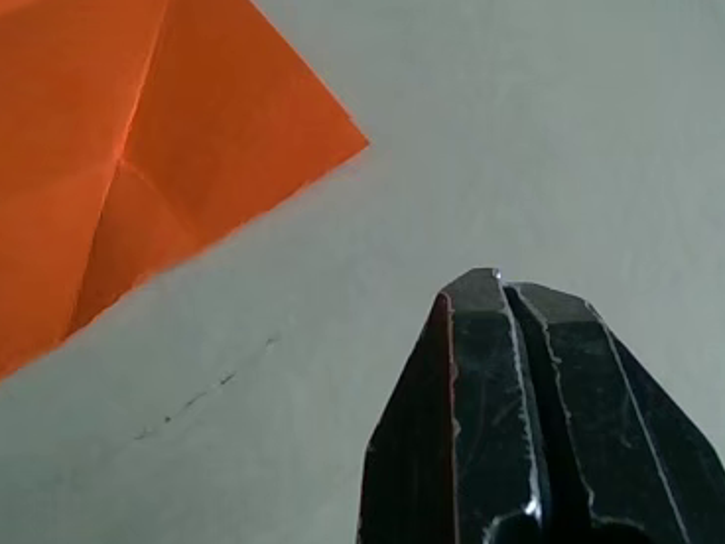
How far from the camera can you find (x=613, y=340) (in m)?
0.074

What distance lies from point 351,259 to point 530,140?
1.96 inches

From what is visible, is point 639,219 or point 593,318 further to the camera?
point 639,219

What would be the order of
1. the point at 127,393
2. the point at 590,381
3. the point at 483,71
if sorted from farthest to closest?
1. the point at 483,71
2. the point at 127,393
3. the point at 590,381

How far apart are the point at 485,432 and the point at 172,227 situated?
0.109m

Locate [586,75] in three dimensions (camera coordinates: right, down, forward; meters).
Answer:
(0.054, -0.047, 0.178)

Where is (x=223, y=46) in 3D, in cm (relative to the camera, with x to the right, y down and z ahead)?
(-3.1, -5.1, 17.5)

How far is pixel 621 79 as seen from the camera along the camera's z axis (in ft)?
0.585

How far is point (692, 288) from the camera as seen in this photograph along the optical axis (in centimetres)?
16.0

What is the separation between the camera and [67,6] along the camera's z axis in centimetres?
17.4

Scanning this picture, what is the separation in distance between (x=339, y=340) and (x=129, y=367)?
3.9 centimetres

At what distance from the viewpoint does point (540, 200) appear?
0.167 meters

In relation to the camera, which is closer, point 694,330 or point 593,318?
point 593,318

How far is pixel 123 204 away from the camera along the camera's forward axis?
0.161 m

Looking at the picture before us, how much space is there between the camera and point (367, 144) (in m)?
0.169

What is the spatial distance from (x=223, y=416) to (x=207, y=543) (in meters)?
0.021

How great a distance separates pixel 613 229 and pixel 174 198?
0.093m

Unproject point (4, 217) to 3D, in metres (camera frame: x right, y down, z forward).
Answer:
(-0.069, -0.011, 0.158)

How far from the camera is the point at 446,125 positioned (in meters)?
0.172

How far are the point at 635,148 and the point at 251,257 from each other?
90 millimetres

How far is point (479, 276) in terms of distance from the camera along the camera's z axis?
87 mm

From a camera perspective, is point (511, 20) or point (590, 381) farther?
point (511, 20)

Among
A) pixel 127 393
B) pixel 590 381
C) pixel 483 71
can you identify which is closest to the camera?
pixel 590 381
